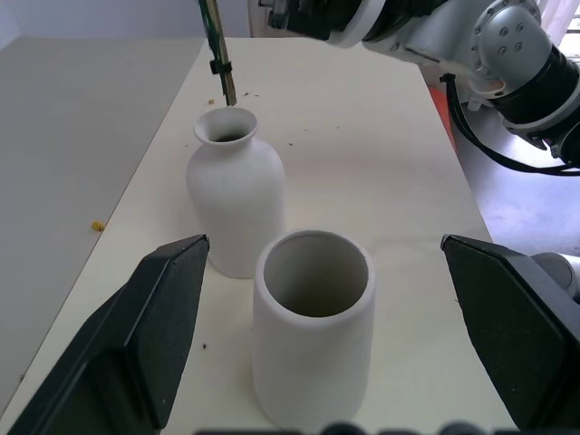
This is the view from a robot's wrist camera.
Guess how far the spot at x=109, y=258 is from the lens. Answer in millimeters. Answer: About 347 millimeters from the camera.
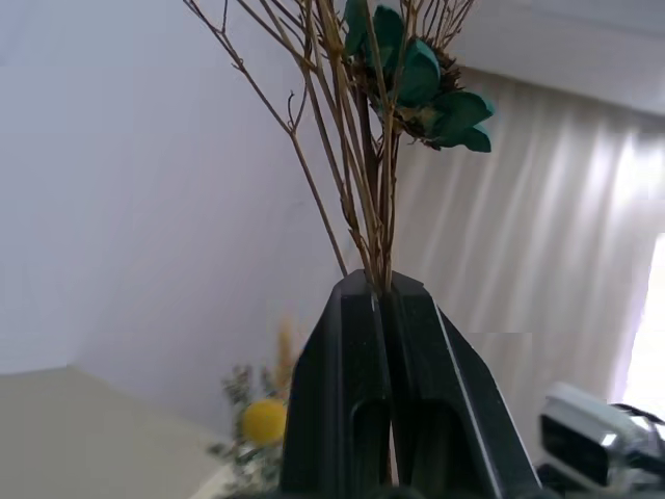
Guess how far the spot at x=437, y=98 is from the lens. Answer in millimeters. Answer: About 102 millimeters from the camera.
